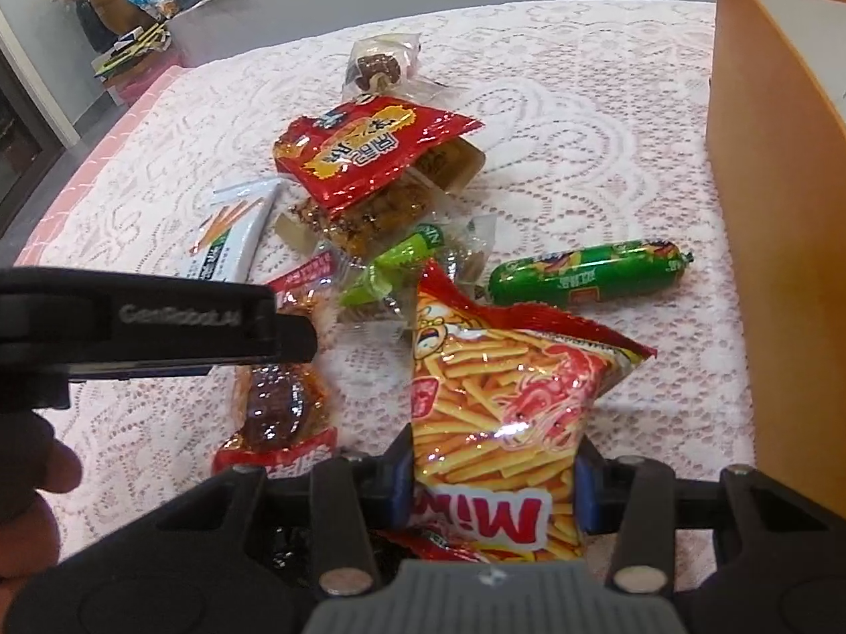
Toward the orange box at x=831, y=295: must the sausage shift left or right in the frame? Answer: right
quick depth q: does the orange box at x=831, y=295 need to go farther from the cam or closer to the cam to get to the sausage? Answer: farther
Is the sausage narrow enough to fit in the gripper, which opens to 5 cm? Answer: Yes.
